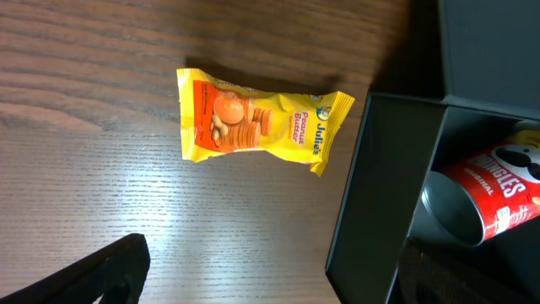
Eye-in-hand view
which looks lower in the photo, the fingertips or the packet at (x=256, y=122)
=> The fingertips.
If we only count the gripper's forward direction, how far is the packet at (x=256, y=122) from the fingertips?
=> About 0.105 m.
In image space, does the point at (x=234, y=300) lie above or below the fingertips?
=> Below.
